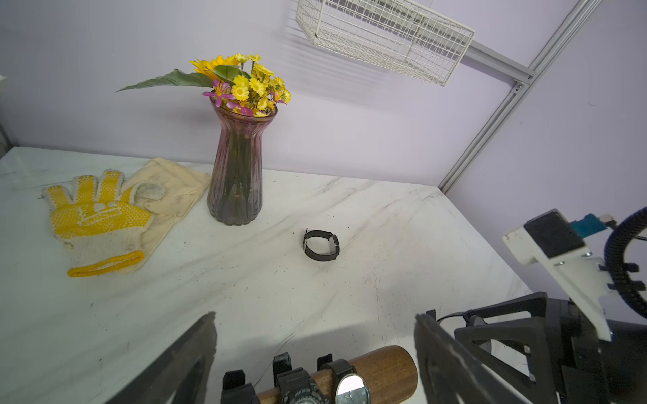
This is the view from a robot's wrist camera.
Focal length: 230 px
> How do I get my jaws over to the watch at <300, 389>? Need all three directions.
0.017 m to the left, 0.151 m down, 0.050 m forward.
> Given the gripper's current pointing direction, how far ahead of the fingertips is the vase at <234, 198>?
0.302 m.
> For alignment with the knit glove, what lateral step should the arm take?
0.331 m to the left.
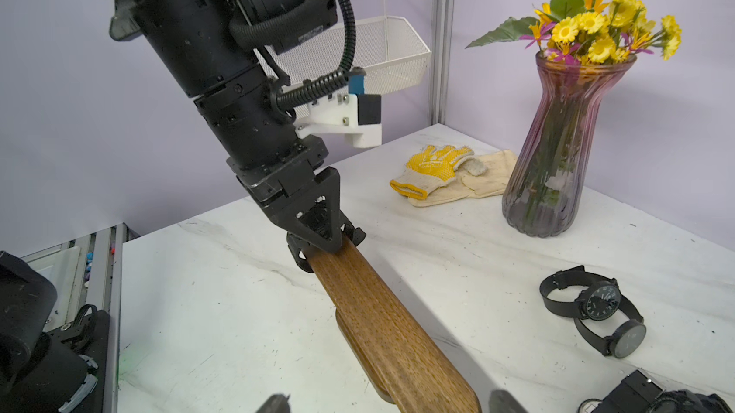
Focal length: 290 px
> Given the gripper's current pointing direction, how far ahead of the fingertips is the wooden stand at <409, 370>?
0.088 m.
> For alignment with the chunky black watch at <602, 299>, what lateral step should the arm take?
0.222 m to the right.
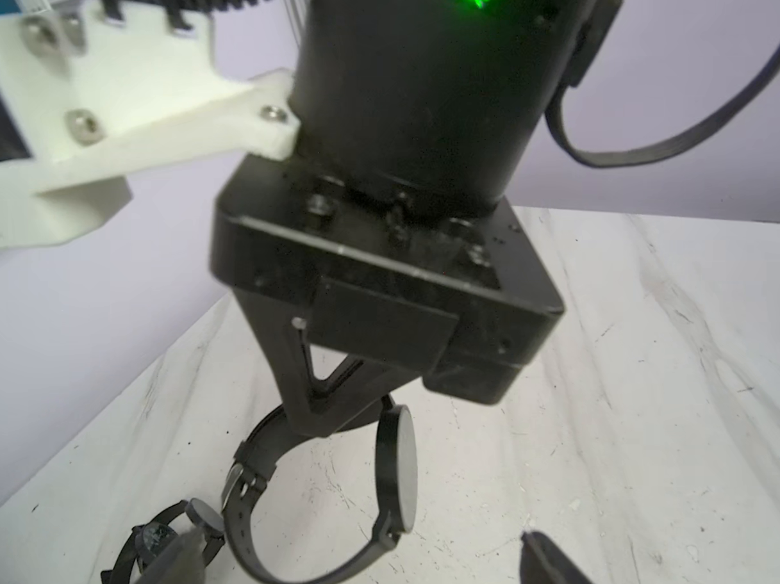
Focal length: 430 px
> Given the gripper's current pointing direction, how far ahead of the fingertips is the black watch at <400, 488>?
0.054 m.
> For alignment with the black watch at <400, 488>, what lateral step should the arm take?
0.012 m to the right.
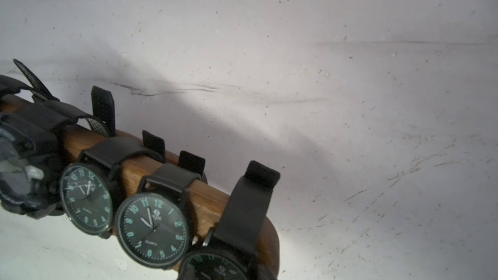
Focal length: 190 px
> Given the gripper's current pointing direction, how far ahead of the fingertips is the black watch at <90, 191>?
0.019 m.
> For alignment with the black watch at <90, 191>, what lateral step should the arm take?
0.068 m to the left.
